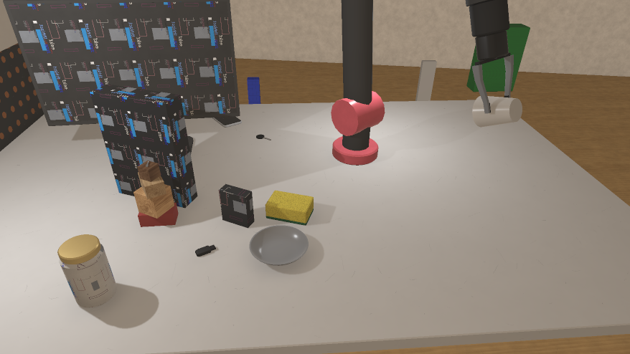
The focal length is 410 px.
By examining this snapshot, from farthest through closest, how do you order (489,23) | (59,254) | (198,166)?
(198,166) → (489,23) → (59,254)

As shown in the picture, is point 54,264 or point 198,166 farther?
point 198,166

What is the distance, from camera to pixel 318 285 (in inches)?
31.73

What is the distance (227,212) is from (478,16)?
2.213 feet

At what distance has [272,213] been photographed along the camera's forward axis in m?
0.97

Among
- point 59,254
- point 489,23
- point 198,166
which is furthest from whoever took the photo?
point 198,166

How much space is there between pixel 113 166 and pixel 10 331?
1.409ft

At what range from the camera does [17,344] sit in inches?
26.99

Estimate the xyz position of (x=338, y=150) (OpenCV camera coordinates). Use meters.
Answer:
(0.068, -0.079, 1.208)

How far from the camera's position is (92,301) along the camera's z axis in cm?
73.8

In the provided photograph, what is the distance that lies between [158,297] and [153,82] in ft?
2.06

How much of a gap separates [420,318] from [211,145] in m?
0.83

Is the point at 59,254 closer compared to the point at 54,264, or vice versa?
the point at 59,254

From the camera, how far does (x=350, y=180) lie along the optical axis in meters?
1.13

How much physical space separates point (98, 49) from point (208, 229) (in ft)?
1.86

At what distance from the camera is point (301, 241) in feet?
2.94

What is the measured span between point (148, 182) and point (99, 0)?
0.49m

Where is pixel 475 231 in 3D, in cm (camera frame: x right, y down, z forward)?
(37.3, 12.6, 95.5)

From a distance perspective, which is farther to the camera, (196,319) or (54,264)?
(54,264)

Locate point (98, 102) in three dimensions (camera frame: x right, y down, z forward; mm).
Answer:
(-489, -168, 927)

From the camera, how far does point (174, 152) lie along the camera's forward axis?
93.0 cm

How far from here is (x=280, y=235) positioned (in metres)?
0.92

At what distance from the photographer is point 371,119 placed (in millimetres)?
1153
